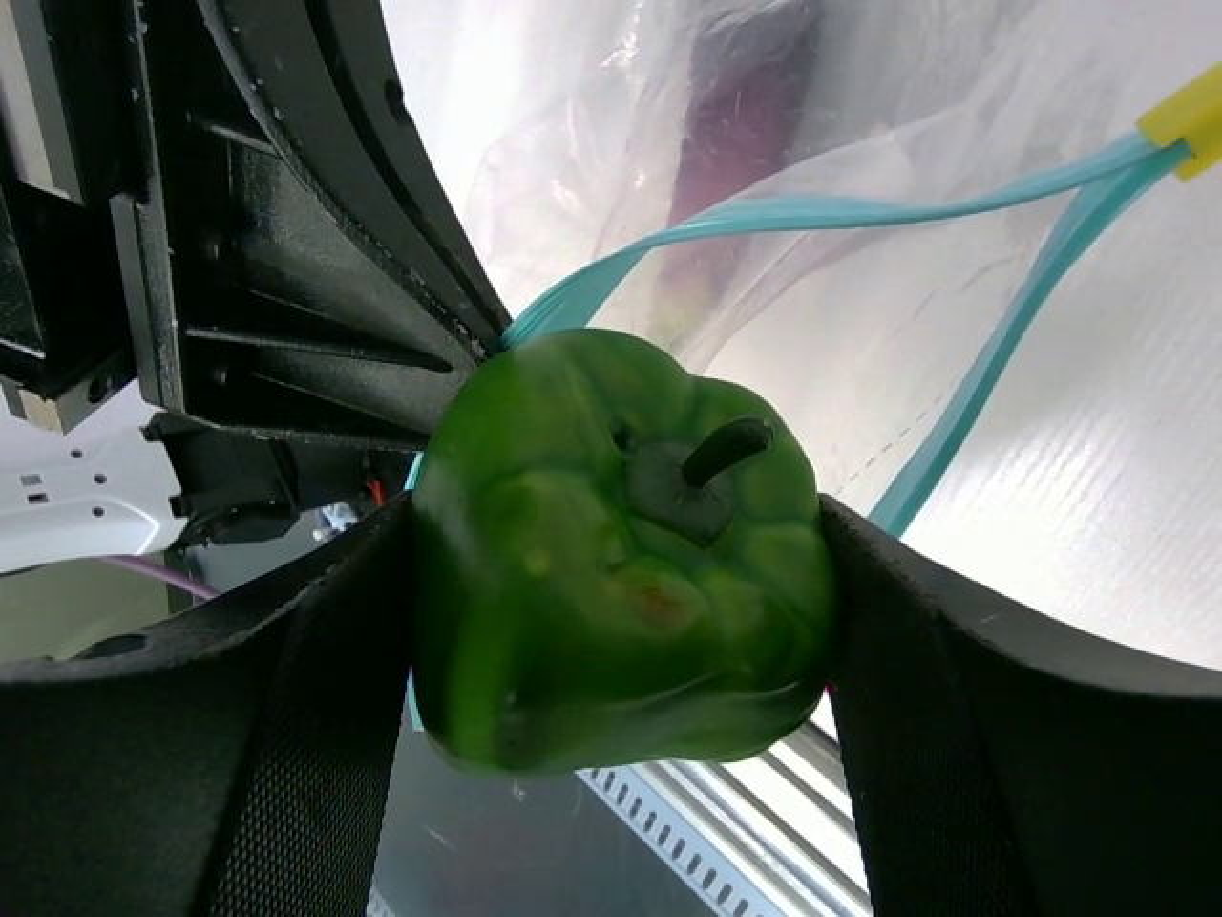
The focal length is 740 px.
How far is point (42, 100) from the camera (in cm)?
10.7
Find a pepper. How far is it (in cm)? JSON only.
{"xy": [621, 572], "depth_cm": 11.5}
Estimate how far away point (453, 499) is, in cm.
12.6
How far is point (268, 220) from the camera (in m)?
0.13
